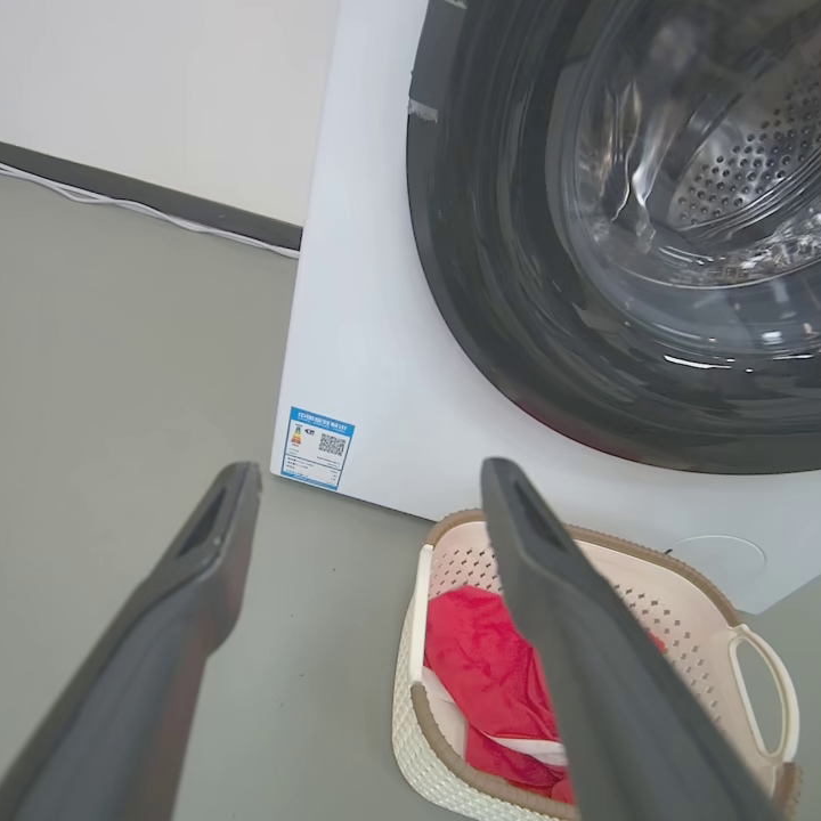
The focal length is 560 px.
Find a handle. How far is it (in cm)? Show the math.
Pixel: (783, 754)
Endpoints: (748, 627), (789, 761)
Apparent span = sqrt((789 - 748)^2 + (761 - 627)^2) = 140 px
Physical span ≈ 10.2 cm
Depth = focal length * physical span / apparent span = 560 * 10.2 / 140 = 40.8 cm
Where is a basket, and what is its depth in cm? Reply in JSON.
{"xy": [672, 596], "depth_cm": 52.3}
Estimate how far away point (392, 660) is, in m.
0.543
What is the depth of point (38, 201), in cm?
101.7
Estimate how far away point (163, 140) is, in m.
1.003
